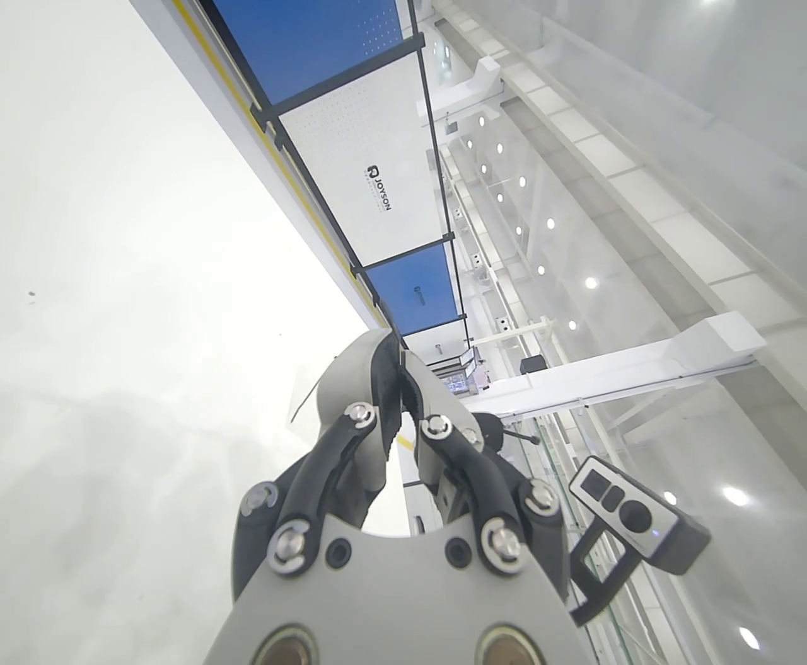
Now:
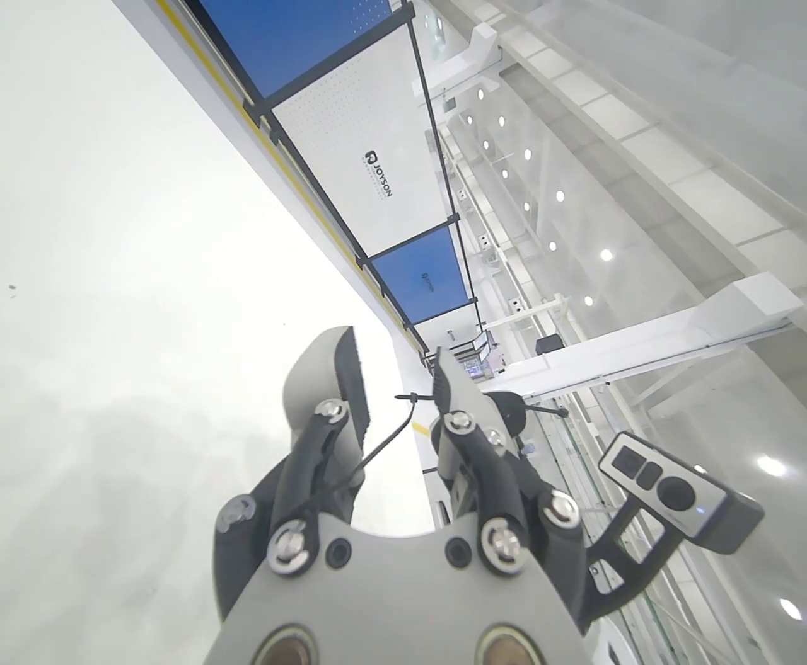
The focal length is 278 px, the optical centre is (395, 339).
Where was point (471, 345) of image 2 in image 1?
[458, 360]
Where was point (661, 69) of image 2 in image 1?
[648, 116]
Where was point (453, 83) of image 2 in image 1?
[456, 108]
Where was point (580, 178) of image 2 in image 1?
[570, 208]
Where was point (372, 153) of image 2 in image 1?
[374, 168]
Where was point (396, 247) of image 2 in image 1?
[392, 259]
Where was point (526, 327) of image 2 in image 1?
[512, 346]
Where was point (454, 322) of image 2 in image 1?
[442, 336]
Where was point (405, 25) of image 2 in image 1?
[414, 53]
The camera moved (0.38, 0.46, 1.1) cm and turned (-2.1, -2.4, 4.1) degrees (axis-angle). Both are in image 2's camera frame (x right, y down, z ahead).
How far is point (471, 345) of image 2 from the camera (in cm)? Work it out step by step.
Match in image 1: (458, 360)
Lens distortion: small
With the camera's turn undone = (458, 360) rotated by (2.1, 2.4, -4.1) degrees = (471, 345)
Disparity in x = 471 - 471 = 0 px, too small to triangulate
Depth ≈ 315.8 cm
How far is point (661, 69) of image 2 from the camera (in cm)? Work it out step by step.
Match in image 1: (648, 116)
Lens distortion: small
With the camera's turn undone = (648, 116) rotated by (2.1, 2.4, -4.1) degrees = (661, 70)
Disparity in y = 70 - 69 = 1 px, too small to triangulate
Depth ≈ 327.6 cm
